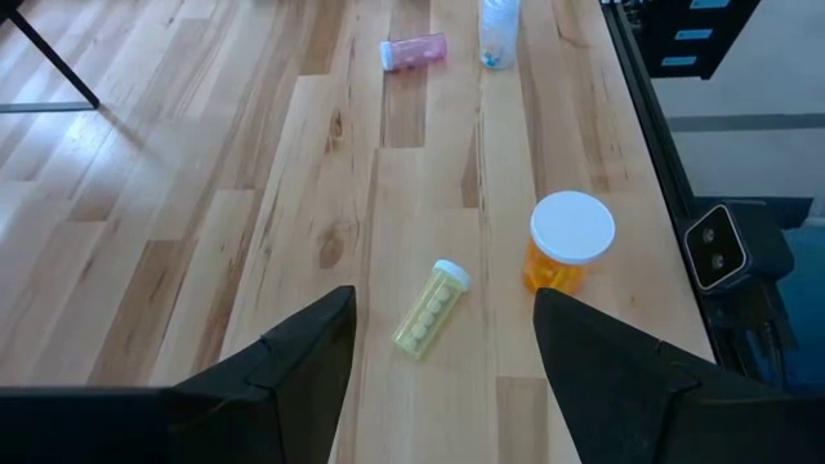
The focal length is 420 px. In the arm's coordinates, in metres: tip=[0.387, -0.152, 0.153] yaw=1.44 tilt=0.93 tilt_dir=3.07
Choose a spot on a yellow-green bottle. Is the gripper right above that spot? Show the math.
Yellow-green bottle: pixel (431, 307)
Where the gripper would land: (456, 419)
Offset right in the picture ≈ -0.013 m
Offset up in the picture ≈ 0.071 m
Picture right, in the arm's axes = (cos(yaw), sin(yaw)) = (cos(1.44), sin(1.44)) = (0.130, 0.991)
Picture up, in the arm's axes = (-sin(yaw), cos(yaw)) = (-0.991, 0.130)
Move = offset right × picture right + offset up × picture up = -0.013 × (0.130, 0.991) + 0.071 × (-0.991, 0.130) = (-0.072, -0.004) m
Target = tip + move = (0.387, -0.152) + (-0.072, -0.004) = (0.315, -0.156) m
Distance to move = √((-0.072)² + (-0.004)²) = 0.072 m
Lined up (within 0.02 m)? 0.072 ≥ 0.02, so no
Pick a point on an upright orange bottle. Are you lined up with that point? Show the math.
Upright orange bottle: pixel (569, 242)
Where the gripper would land: (456, 419)
Offset right in the picture ≈ 0.065 m
Offset up in the picture ≈ 0.077 m
Picture right, in the arm's axes = (cos(yaw), sin(yaw)) = (cos(1.44), sin(1.44)) = (0.130, 0.991)
Picture up, in the arm's axes = (-sin(yaw), cos(yaw)) = (-0.991, 0.130)
Move = offset right × picture right + offset up × picture up = 0.065 × (0.130, 0.991) + 0.077 × (-0.991, 0.130) = (-0.068, 0.074) m
Target = tip + move = (0.387, -0.152) + (-0.068, 0.074) = (0.319, -0.078) m
Distance to move = √((-0.068)² + 0.074²) = 0.100 m
Lined up (within 0.02 m)? 0.100 ≥ 0.02, so no
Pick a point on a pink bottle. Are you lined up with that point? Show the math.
Pink bottle: pixel (413, 52)
Where the gripper would land: (456, 419)
Offset right in the picture ≈ -0.025 m
Offset up in the picture ≈ 0.326 m
Picture right, in the arm's axes = (cos(yaw), sin(yaw)) = (cos(1.44), sin(1.44)) = (0.130, 0.991)
Picture up, in the arm's axes = (-sin(yaw), cos(yaw)) = (-0.991, 0.130)
Move = offset right × picture right + offset up × picture up = -0.025 × (0.130, 0.991) + 0.326 × (-0.991, 0.130) = (-0.326, 0.018) m
Target = tip + move = (0.387, -0.152) + (-0.326, 0.018) = (0.061, -0.134) m
Distance to move = √((-0.326)² + 0.018²) = 0.326 m
Lined up (within 0.02 m)? 0.326 ≥ 0.02, so no
